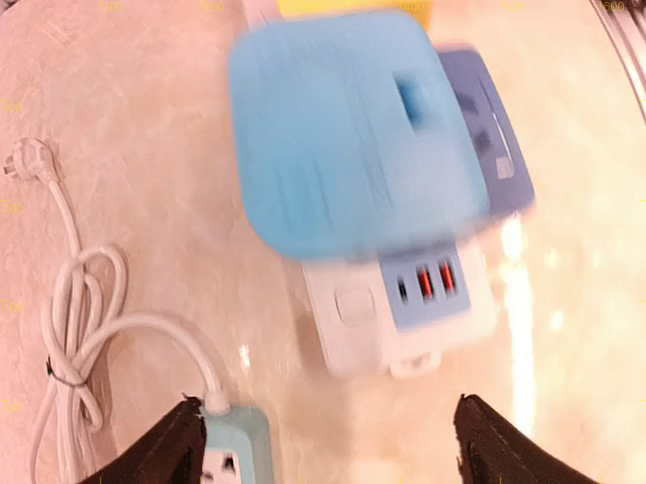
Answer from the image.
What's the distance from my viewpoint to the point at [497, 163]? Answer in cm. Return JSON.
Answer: {"estimate_cm": 9.3}
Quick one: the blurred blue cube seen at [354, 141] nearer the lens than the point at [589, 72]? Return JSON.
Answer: {"estimate": true}
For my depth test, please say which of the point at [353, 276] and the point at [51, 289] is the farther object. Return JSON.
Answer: {"estimate": "point at [51, 289]"}
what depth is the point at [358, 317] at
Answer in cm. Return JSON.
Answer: {"estimate_cm": 14.8}
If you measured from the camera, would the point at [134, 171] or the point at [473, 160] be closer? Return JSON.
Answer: {"estimate": "point at [473, 160]"}
